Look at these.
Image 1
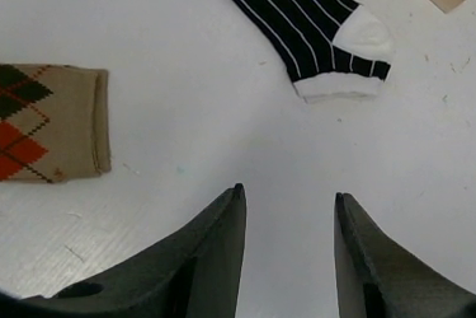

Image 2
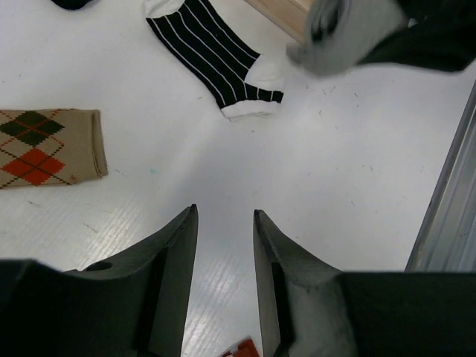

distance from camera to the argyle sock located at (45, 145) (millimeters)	289
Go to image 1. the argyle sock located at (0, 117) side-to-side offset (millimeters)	left by 193
